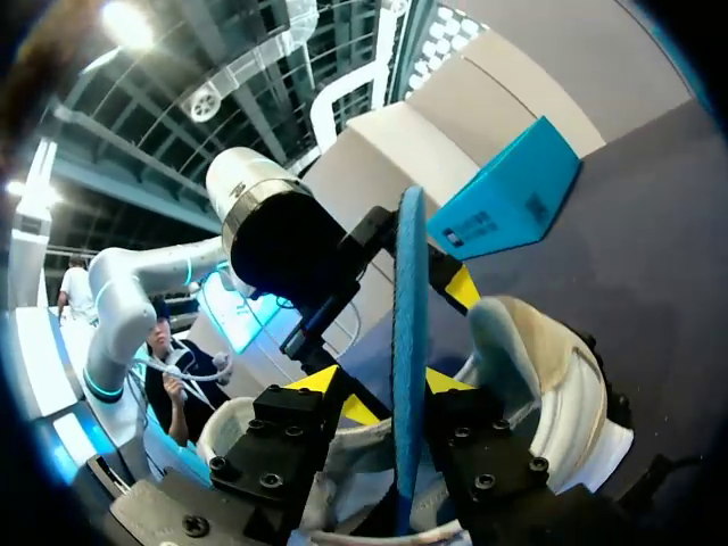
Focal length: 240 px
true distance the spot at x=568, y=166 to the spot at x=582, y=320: 15.8 inches
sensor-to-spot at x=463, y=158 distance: 73.3 inches
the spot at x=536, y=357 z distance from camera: 3.1 inches
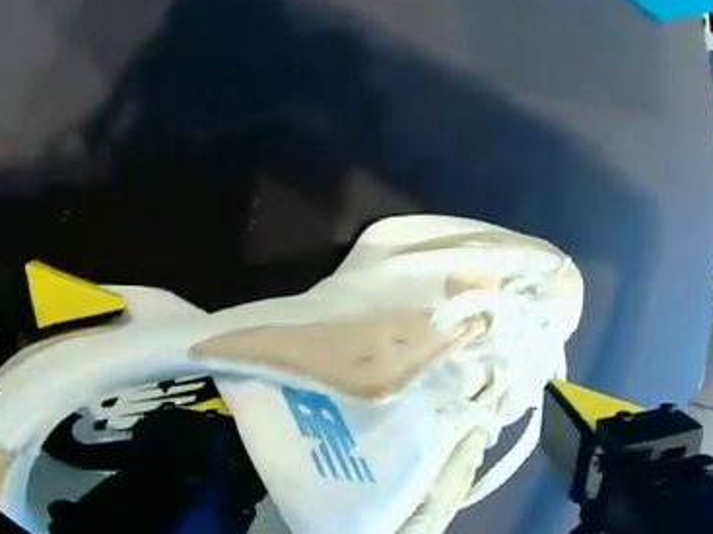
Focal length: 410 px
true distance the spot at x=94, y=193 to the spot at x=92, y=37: 2.6 inches
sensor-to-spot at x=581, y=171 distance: 11.1 inches
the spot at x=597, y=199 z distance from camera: 11.7 inches
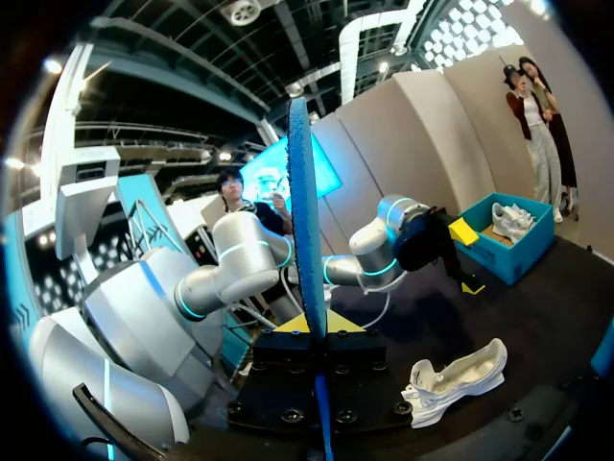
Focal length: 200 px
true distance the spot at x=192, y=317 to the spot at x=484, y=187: 98.4 inches
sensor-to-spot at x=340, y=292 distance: 40.0 inches
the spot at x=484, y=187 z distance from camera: 62.0 inches
